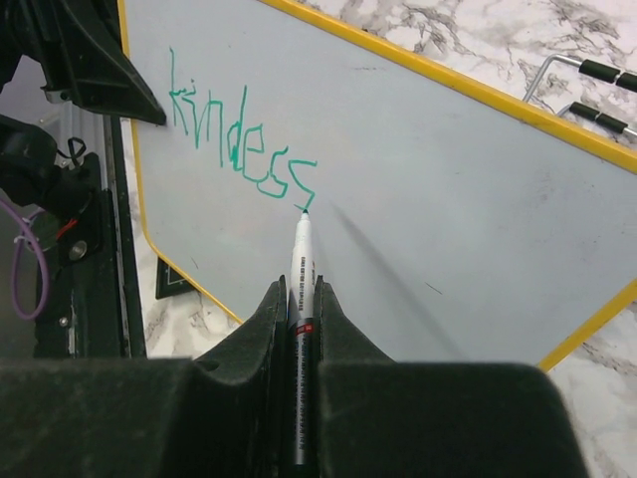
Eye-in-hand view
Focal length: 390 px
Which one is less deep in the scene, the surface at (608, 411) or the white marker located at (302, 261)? white marker located at (302, 261)
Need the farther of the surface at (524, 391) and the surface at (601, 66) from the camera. surface at (601, 66)
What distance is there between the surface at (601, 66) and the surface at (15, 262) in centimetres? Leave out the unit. 74.3
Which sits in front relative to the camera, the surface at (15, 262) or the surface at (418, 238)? surface at (418, 238)
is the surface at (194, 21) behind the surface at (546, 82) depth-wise nope
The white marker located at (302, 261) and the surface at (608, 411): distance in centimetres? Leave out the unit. 28.8
